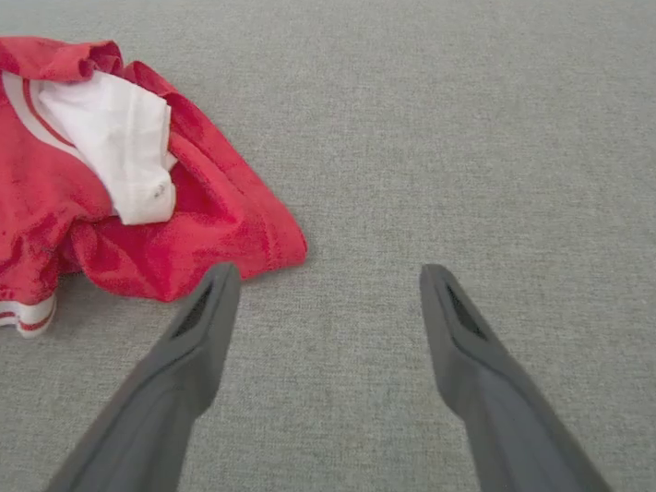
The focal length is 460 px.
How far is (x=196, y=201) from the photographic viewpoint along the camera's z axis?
21.6cm

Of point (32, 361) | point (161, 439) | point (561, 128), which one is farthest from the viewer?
point (561, 128)

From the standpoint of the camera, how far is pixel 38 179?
192 millimetres

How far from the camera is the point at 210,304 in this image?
0.305 feet

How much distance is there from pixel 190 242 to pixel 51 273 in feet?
0.183

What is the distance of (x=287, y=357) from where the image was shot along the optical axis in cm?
19.5

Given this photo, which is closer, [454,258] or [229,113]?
[454,258]

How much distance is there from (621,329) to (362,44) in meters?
0.242

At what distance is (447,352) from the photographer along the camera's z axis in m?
0.090

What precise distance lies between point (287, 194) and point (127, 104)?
9.1 centimetres

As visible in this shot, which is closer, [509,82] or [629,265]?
[629,265]

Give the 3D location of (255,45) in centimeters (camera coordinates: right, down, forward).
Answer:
(-5.3, -14.5, 32.2)

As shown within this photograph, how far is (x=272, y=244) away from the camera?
0.203 metres

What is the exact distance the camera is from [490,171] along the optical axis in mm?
244

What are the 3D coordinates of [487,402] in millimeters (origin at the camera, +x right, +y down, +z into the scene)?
(26, 26, 76)

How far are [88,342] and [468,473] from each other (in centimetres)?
16.5

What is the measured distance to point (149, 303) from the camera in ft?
0.685

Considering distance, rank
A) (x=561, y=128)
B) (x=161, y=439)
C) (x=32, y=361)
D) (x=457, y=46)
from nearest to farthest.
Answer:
(x=161, y=439), (x=32, y=361), (x=561, y=128), (x=457, y=46)

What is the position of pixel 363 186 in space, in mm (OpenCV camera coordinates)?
(18, -32, 240)

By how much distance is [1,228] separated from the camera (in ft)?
0.595

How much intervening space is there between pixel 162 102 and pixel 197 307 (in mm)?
172

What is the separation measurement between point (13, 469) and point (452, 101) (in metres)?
0.286
